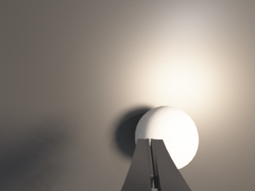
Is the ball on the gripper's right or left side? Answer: Should be right.
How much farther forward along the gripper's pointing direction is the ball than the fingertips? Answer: 4.5 cm more.
